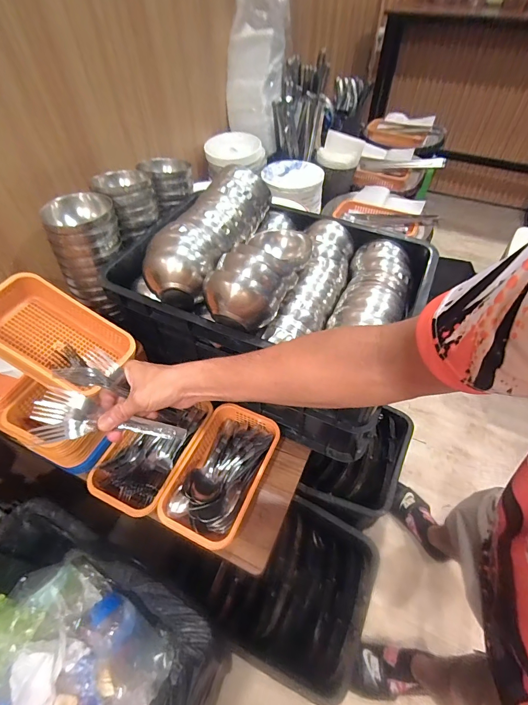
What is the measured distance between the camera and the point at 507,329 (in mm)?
250

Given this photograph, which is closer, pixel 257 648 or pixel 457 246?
pixel 257 648

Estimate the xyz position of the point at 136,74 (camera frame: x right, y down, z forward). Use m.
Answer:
(-0.275, -0.597, 0.759)

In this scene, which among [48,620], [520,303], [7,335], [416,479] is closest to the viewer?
[520,303]

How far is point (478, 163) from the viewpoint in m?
2.07

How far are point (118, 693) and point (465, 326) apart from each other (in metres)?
0.75

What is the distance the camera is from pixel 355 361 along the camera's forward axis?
374 mm

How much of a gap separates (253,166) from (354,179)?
32.7 cm

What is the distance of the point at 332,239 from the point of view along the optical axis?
0.67 meters

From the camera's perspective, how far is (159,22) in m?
0.78

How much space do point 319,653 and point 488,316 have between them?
93.5cm

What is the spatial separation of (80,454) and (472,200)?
8.563 ft

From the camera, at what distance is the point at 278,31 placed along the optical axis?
3.338 feet

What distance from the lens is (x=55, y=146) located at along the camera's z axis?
0.64 metres

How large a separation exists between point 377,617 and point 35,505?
1.05 m

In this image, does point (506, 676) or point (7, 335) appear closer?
point (506, 676)

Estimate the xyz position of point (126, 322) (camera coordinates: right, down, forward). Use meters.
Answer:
(-0.267, -0.057, 0.687)

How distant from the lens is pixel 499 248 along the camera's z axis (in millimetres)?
2084

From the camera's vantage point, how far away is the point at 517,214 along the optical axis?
2.21 meters

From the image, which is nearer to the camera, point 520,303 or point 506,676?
point 520,303

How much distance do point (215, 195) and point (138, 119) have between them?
1.270 feet

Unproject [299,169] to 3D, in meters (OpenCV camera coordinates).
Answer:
(0.106, -0.550, 1.075)

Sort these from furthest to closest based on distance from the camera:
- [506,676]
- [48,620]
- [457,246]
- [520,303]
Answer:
[457,246]
[48,620]
[506,676]
[520,303]
